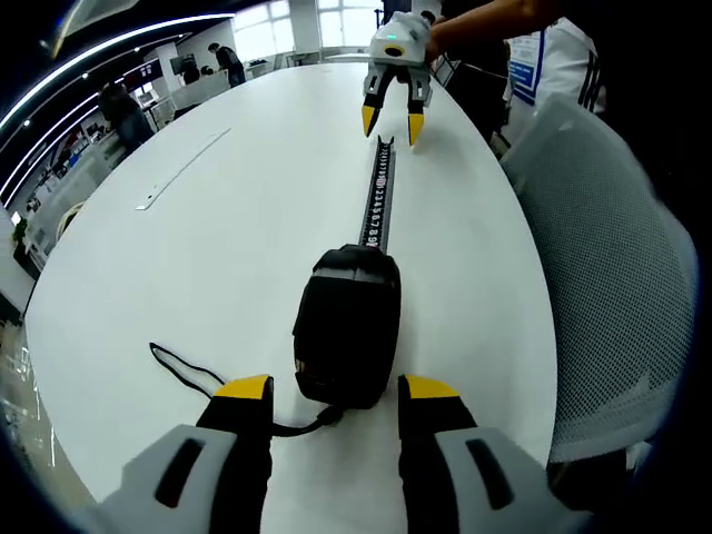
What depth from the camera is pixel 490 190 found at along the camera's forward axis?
274mm

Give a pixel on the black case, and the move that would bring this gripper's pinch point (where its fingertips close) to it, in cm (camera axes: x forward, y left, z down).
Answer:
(346, 324), offset (-3.1, 0.5, -4.0)

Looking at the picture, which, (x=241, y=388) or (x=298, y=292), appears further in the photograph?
(x=298, y=292)

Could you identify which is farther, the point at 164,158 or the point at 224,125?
the point at 224,125

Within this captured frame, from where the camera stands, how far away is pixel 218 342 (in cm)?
16.7

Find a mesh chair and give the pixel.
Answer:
(613, 279)

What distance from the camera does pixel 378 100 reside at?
0.279 metres

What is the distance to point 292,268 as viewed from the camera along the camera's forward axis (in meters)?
0.207

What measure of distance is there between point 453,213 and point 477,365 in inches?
6.67

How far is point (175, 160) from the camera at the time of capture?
38.6 centimetres

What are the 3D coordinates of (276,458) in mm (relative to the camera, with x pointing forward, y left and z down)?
(119, 50, 126)

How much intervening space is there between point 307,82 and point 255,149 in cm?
69.6

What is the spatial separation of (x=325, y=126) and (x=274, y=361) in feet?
1.399

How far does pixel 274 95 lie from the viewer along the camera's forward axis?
0.633 meters

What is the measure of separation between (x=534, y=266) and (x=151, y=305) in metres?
0.418

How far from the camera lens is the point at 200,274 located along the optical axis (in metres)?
0.206

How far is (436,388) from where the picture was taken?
8.7cm

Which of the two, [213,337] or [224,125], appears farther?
[224,125]

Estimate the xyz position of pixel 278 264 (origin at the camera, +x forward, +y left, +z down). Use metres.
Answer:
(0.210, 0.065, -0.009)
